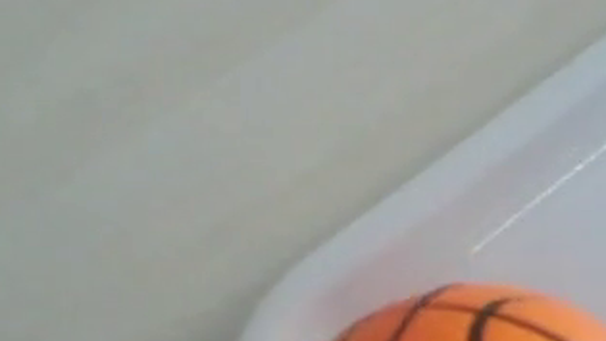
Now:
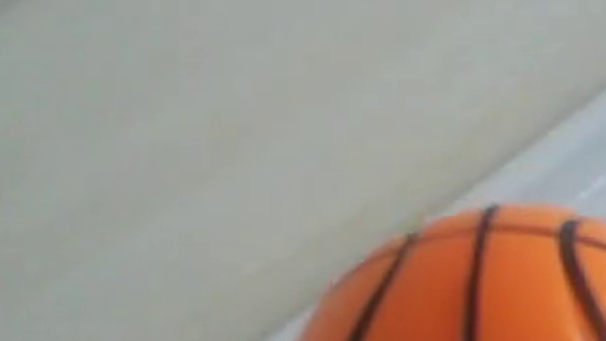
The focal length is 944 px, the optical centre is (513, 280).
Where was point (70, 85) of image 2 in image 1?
out of view
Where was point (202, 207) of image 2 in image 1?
[209, 98]
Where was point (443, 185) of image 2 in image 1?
[506, 68]
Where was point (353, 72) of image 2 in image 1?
out of view
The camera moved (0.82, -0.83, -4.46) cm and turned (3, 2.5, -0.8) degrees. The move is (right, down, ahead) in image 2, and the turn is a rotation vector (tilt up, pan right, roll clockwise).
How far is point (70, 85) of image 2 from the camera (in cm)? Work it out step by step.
Match in image 1: out of view, so can't triangulate
Depth by eye ≈ 22.5 cm
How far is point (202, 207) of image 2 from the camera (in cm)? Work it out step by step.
Match in image 1: (209, 98)
Lens distortion: small
With the camera's turn undone = (209, 98) rotated by (-3, -2.5, 0.8) degrees = (168, 142)
Disparity in y = 142 - 207 = -65 px
Pixels from centre = 142 - 280 = -138 px
Depth = (focal length · move down - pixels from centre · move ahead) / disparity = (944 · (-0.83) - (-138) · (-4.46)) / (-65) = (-783.52 - 615.48) / (-65) = -1399 / (-65) = 21.5 cm
